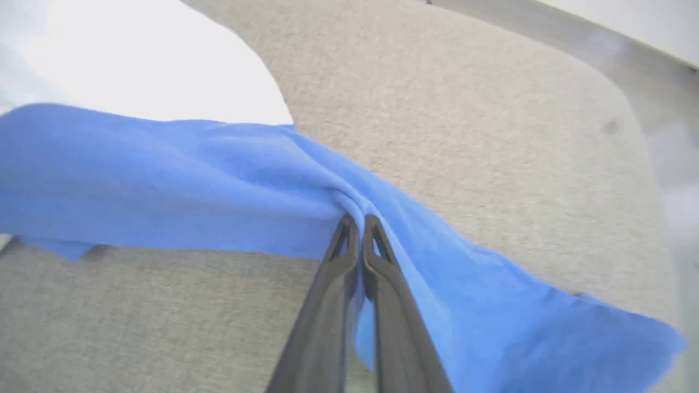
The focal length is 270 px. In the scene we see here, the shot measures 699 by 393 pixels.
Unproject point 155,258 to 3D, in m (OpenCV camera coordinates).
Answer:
(-0.101, 0.032, 0.138)

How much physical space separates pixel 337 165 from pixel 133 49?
163 mm

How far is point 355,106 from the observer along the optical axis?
18.9 cm

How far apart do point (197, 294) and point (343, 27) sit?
220mm

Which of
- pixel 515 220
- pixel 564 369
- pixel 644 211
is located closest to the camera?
pixel 564 369

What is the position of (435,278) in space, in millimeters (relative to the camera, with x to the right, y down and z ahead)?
(49, 46, 152)

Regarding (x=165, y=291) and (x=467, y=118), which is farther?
(x=467, y=118)

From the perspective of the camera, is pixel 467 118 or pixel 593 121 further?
pixel 593 121

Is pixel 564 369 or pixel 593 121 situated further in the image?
pixel 593 121

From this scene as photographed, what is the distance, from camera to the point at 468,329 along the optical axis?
153mm

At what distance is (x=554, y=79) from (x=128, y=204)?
35.5 cm

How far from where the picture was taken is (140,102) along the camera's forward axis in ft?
0.531

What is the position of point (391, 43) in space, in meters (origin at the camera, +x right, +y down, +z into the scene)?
(0.035, -0.128, 0.222)

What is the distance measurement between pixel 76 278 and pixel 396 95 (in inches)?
8.68

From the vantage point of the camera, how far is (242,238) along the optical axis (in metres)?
0.142

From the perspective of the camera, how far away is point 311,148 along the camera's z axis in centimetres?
15.3

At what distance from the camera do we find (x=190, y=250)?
142 millimetres

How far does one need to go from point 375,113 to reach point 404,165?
4.4 centimetres

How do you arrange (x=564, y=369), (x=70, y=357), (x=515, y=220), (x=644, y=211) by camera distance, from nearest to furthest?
(x=70, y=357) < (x=564, y=369) < (x=515, y=220) < (x=644, y=211)

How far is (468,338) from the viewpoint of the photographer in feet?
0.497

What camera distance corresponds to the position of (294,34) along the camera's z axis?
20.5cm

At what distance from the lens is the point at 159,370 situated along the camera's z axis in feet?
0.408

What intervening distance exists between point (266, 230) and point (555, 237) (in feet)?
0.659
